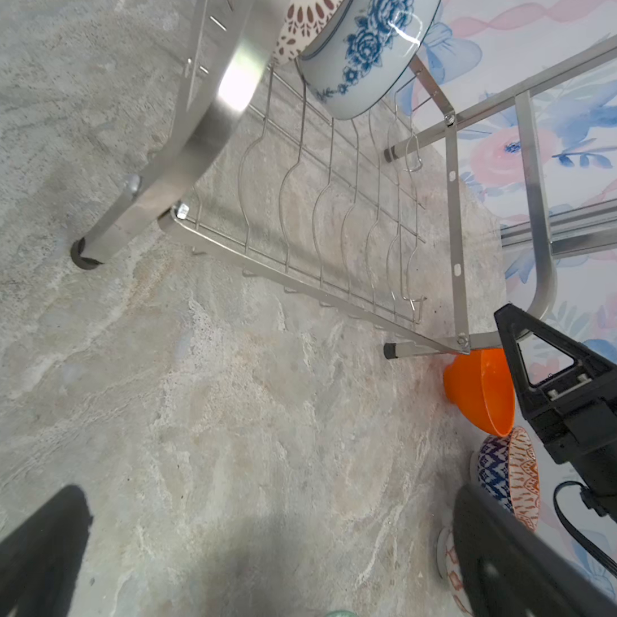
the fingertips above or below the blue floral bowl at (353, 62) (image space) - below
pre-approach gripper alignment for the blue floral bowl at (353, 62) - right by 50 mm, up by 96 mm
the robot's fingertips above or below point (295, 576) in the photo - above
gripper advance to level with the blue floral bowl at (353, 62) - 200 mm
